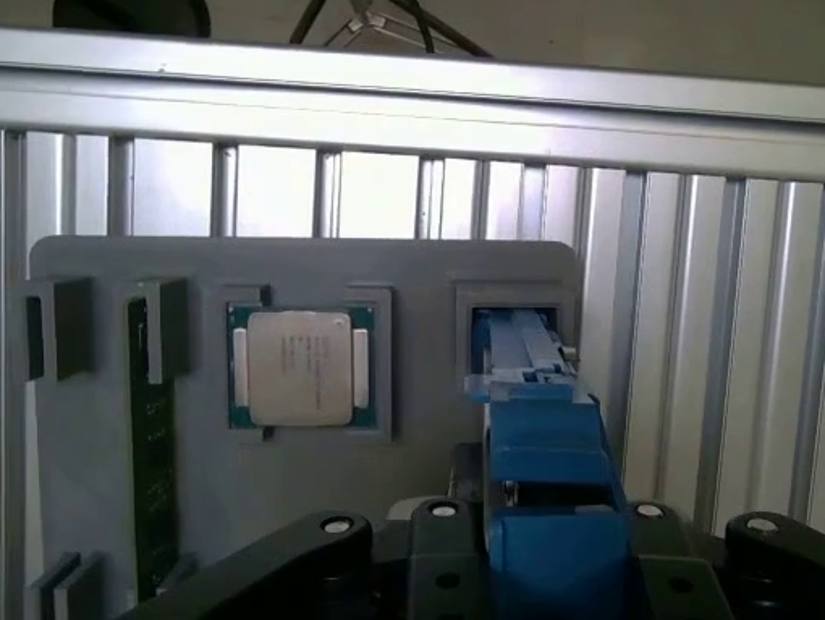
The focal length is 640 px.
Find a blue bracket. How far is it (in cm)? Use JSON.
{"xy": [558, 523], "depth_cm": 10.0}
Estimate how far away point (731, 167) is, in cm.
25.0
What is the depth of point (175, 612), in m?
0.08
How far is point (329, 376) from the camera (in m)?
0.23
